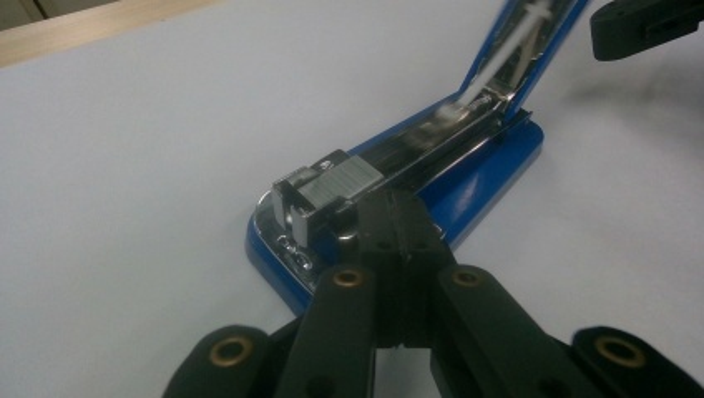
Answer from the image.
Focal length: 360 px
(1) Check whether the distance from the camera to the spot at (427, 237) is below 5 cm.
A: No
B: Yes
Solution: A
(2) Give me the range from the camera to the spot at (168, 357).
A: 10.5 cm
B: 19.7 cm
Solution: A
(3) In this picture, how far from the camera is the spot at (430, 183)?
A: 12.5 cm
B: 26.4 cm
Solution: A
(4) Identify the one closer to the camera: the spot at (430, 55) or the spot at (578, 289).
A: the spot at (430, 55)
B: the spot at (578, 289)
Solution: B
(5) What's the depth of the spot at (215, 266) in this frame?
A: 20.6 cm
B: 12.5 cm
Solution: B
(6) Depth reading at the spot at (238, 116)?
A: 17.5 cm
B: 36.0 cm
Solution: A
